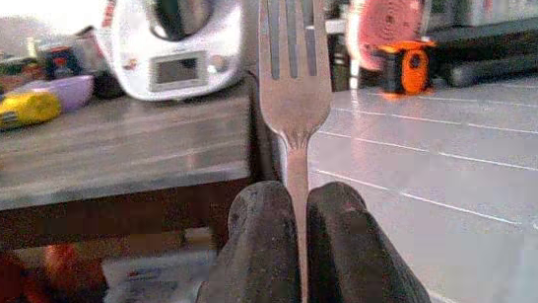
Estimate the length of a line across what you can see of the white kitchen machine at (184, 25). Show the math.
Real span ~ 30.4 cm
Edge pixels: (110, 25), (243, 25)
Apparent span = 243 - 110 = 133 px
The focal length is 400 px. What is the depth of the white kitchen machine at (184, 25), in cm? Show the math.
Depth = focal length * real span / apparent span = 400 * 30.4 / 133 = 91.4 cm
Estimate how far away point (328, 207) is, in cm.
8.4
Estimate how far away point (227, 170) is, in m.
0.481
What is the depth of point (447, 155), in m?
0.420
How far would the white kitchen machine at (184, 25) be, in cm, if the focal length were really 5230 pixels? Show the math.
Depth = focal length * real span / apparent span = 5230 * 30.4 / 133 = 1195.4 cm
